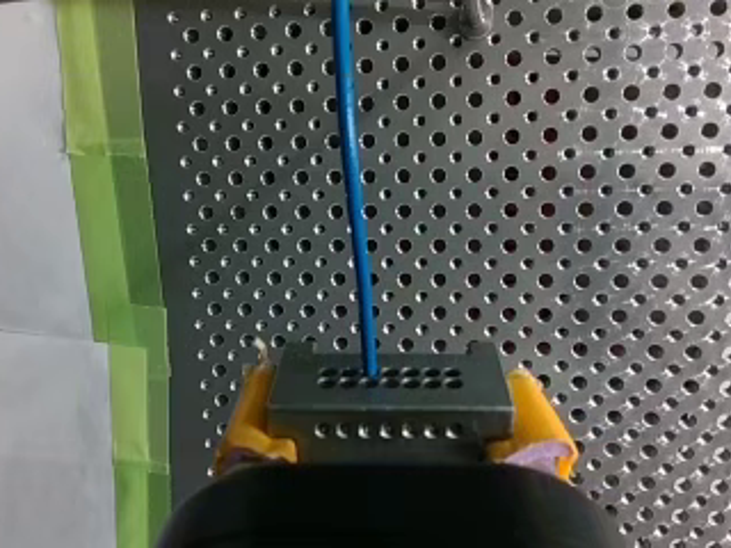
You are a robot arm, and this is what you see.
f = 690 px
Which lies at the greater depth: the dark grey connector at [391, 398] or the point at [677, 407]? The point at [677, 407].
camera to the point at [627, 480] distance pls ~40.0 cm.
Measure how much further back the point at [583, 220] is relative to the point at [446, 371]. ~25.5 cm.
So how far is the point at [364, 179] from the dark grey connector at [391, 398]? ~29.5 cm.
At what distance from the camera does the point at [423, 297] appear? ~40.6 cm.
